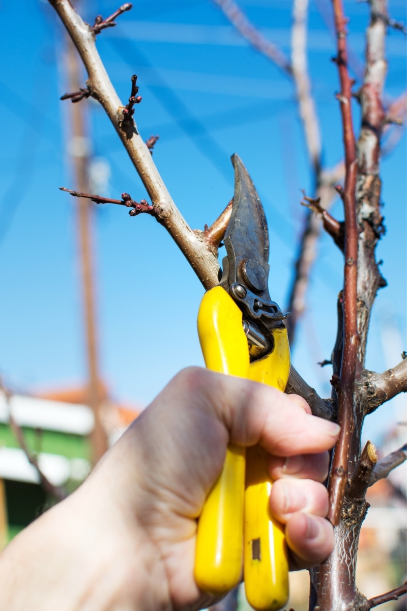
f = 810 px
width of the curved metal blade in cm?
2.0
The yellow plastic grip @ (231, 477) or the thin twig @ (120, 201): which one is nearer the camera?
yellow plastic grip
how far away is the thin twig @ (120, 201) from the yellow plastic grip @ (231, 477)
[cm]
13.6
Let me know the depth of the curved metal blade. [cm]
36.8
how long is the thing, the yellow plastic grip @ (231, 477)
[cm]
11.3
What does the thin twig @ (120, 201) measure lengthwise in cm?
4.4
